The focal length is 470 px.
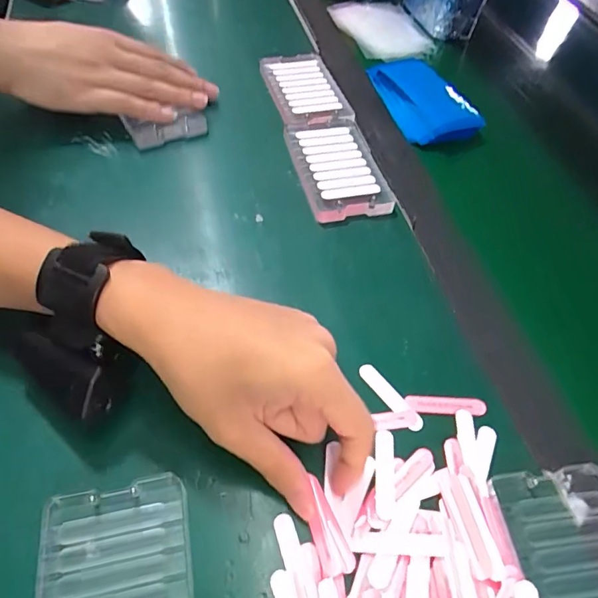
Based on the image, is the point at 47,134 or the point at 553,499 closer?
the point at 553,499

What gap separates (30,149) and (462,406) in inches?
16.15

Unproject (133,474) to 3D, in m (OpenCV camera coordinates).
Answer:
(-0.089, 0.095, 0.253)

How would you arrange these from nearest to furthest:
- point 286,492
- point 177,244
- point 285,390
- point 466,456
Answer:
point 285,390, point 286,492, point 466,456, point 177,244

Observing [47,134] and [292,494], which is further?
[47,134]

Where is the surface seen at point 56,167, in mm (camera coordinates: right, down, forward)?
(-211, -114, 408)

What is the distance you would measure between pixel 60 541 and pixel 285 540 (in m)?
0.109

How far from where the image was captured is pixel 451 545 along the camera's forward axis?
0.237 meters

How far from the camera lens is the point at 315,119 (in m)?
0.455

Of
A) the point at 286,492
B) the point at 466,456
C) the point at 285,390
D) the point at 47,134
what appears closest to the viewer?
the point at 285,390

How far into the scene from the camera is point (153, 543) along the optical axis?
0.749ft

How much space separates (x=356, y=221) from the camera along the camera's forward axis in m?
0.394

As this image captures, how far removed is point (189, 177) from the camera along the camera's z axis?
16.33 inches

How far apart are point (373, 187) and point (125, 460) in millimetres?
282

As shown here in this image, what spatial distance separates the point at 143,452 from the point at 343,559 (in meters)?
0.120

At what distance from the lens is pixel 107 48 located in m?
0.421

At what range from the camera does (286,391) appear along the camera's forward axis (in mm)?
221

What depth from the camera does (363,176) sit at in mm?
408

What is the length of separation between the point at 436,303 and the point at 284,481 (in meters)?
0.176

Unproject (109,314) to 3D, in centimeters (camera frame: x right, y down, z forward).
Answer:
(-9.5, 0.8, 23.5)

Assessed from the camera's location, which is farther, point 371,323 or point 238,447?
point 371,323

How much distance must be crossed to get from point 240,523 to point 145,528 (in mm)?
48

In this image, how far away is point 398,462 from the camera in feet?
0.888
